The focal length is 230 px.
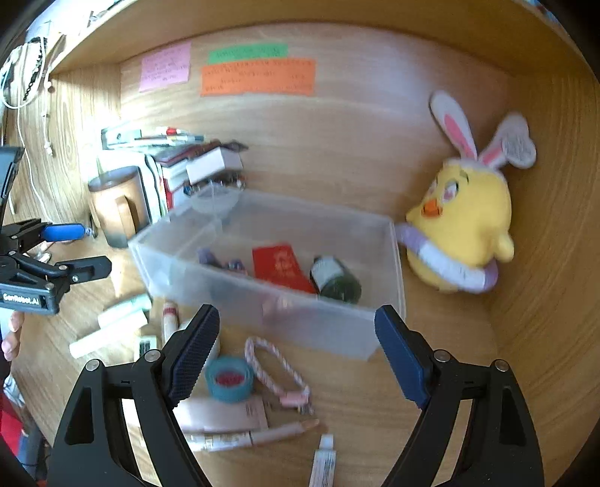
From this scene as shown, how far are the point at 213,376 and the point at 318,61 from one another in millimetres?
410

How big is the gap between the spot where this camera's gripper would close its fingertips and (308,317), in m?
0.05

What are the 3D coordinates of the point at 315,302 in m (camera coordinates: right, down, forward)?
(0.014, 0.037, 0.160)

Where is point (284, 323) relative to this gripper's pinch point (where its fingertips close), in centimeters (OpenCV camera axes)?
(-1.1, 2.6, 6.0)

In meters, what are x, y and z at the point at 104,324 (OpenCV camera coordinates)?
(-0.217, 0.085, 0.185)

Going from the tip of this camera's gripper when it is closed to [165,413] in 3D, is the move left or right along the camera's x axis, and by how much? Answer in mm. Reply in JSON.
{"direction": "left", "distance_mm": 36}

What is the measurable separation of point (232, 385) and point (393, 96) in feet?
1.31

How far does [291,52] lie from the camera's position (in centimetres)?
26.1

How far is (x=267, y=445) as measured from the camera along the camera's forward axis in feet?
0.42

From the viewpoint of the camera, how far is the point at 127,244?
293 millimetres

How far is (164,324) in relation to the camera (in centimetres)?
19.6

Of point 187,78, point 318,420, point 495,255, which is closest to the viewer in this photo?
point 318,420

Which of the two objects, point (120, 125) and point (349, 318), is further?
point (120, 125)

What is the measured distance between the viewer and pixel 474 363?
0.18 meters

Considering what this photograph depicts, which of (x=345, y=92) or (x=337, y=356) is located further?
(x=345, y=92)

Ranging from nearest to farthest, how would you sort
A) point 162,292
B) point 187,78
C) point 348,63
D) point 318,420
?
point 318,420 < point 162,292 < point 348,63 < point 187,78

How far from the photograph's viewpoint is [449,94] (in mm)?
217

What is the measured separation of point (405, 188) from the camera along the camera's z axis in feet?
1.12

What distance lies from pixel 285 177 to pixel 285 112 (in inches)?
4.46

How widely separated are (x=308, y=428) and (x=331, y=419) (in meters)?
0.02

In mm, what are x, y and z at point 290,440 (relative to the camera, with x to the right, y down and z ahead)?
(-4, 147, 133)

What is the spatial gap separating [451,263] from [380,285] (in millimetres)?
84

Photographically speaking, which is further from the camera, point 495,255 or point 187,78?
point 187,78

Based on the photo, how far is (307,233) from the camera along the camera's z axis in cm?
31.1

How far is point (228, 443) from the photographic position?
0.12 metres

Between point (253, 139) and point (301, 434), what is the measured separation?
409 millimetres

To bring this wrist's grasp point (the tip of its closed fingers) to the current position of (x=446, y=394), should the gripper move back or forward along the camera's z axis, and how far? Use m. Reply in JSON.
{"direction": "back", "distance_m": 0.081}
